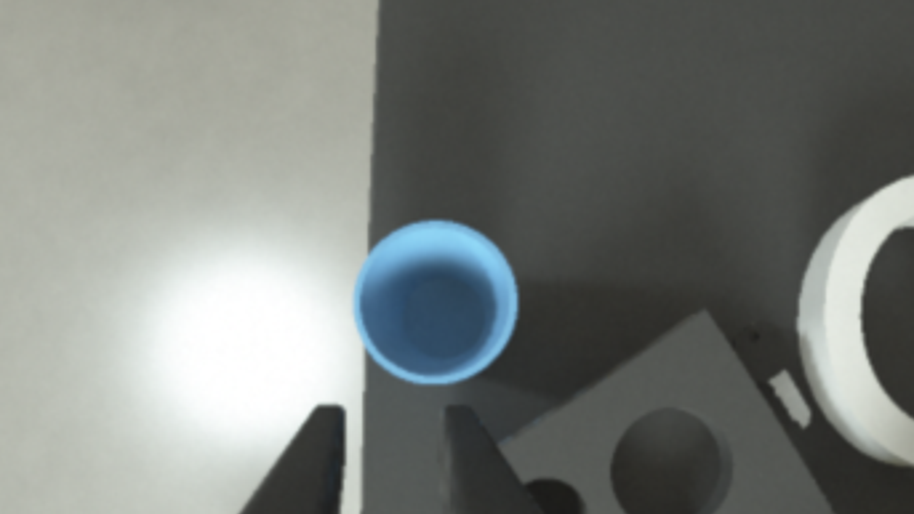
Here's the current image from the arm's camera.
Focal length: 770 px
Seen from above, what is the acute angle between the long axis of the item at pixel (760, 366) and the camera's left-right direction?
about 59 deg
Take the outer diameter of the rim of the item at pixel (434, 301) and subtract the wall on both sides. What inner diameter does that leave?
about 0.043m
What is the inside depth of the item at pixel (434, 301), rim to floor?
about 0.039m
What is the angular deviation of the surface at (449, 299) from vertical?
about 90 deg
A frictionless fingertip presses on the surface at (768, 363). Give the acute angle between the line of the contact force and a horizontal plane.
about 89 deg
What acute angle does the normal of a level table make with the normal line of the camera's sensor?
about 12 deg
